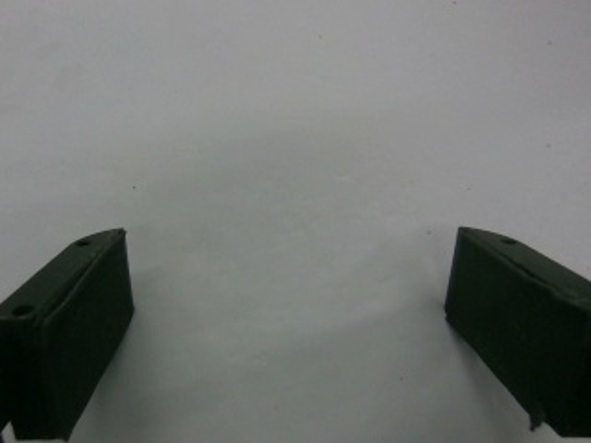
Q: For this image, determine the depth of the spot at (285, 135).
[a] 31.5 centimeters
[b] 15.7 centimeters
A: b
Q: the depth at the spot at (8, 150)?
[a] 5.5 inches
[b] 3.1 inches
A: a
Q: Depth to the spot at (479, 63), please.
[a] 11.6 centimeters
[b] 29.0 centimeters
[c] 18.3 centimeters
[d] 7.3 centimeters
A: c
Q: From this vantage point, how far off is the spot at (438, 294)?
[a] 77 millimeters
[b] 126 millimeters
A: b
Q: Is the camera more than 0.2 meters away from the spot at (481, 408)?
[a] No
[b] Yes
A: a
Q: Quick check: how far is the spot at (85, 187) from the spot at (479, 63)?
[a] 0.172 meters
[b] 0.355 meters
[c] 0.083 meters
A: a
